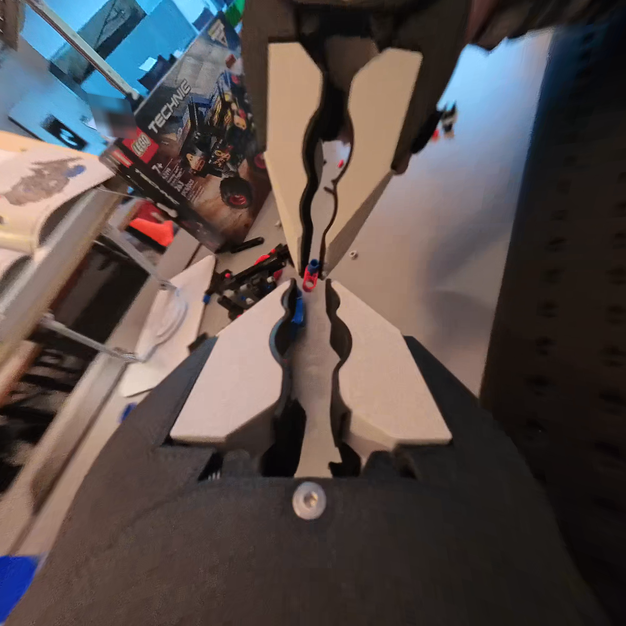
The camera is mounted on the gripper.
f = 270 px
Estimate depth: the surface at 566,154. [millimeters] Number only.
180

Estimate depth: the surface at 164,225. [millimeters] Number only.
3201

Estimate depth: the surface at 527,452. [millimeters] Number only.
126

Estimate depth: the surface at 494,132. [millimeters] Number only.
248

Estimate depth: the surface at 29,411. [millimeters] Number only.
1529

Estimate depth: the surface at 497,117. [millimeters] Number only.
253

